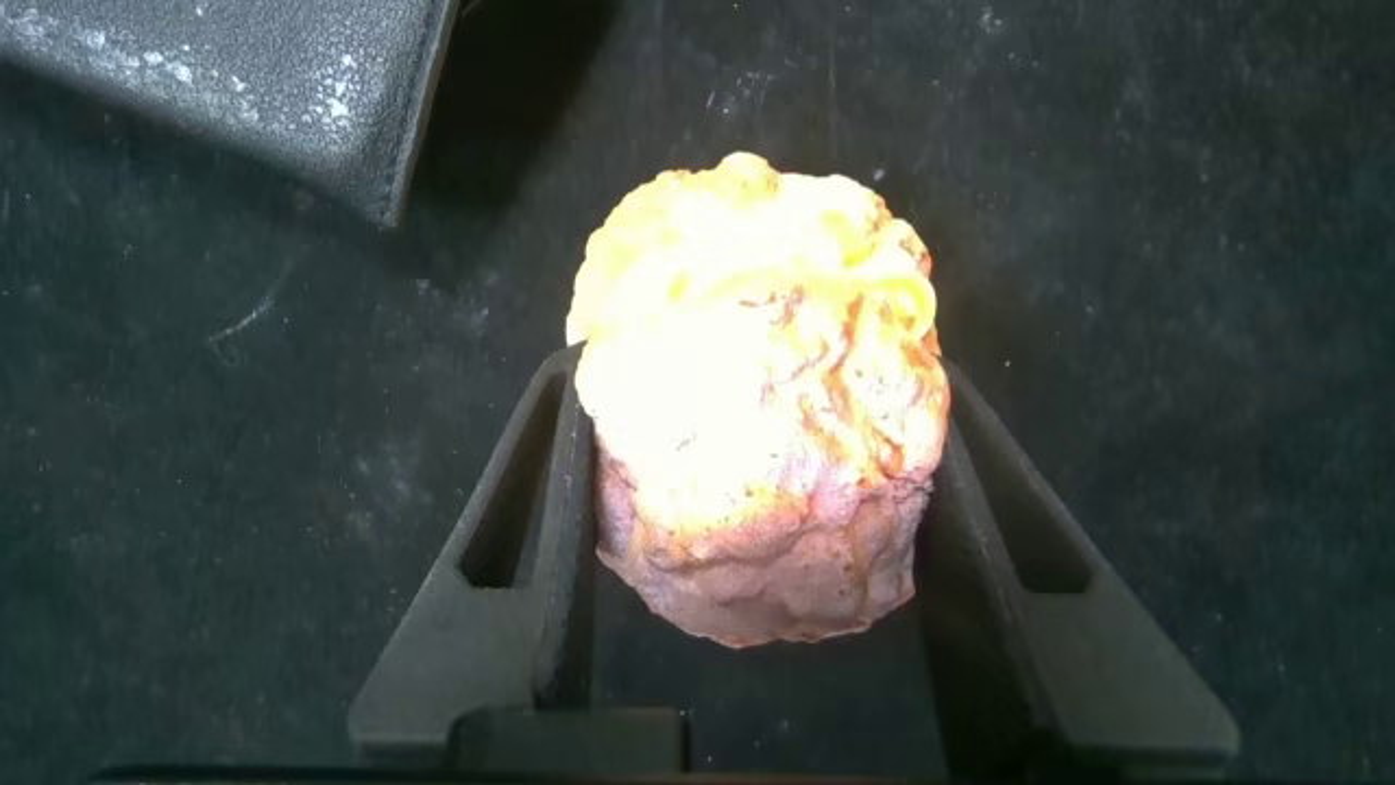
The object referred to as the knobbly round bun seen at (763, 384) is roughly eight centimetres long.
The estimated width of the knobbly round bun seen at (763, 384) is five centimetres.
